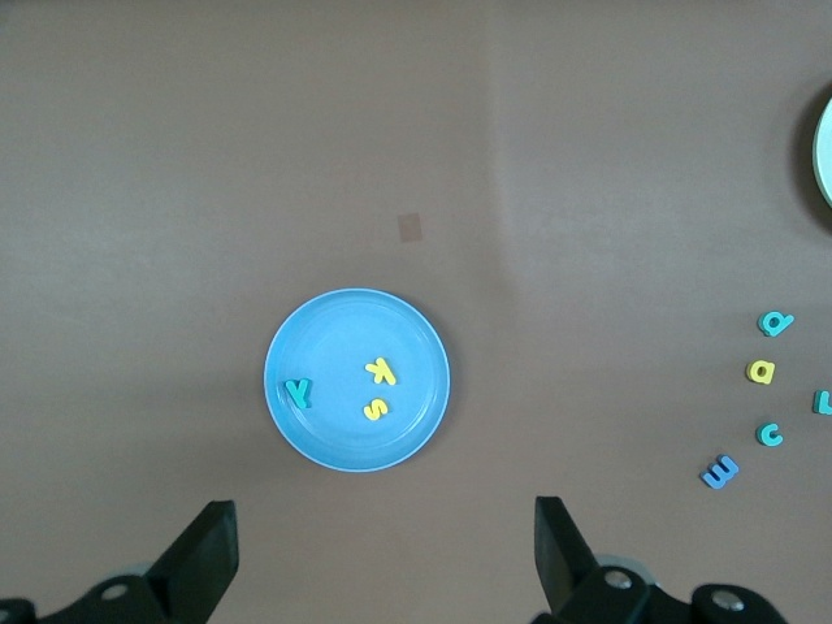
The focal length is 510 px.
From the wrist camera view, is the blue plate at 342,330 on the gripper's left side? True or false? True
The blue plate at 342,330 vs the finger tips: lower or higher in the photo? The blue plate at 342,330 is higher in the photo.
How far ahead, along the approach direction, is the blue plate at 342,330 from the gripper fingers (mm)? About 390 millimeters, forward only.
